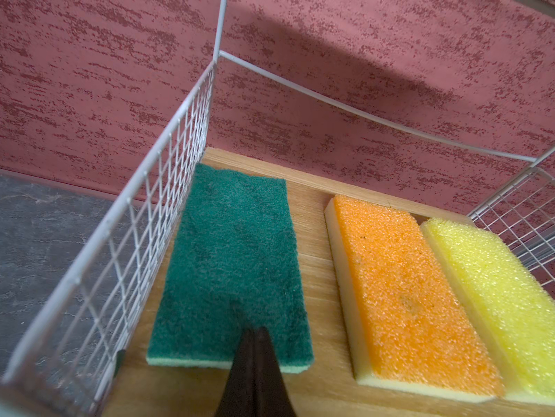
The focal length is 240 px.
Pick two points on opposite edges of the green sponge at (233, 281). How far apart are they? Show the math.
True size: about 11.6 cm
Edges: (229, 367), (240, 172)
Size in pixels = sqrt((240 - 229)^2 + (367 - 172)^2) = 195 px
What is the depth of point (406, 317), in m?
0.13
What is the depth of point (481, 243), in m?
0.19
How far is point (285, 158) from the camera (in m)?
0.41
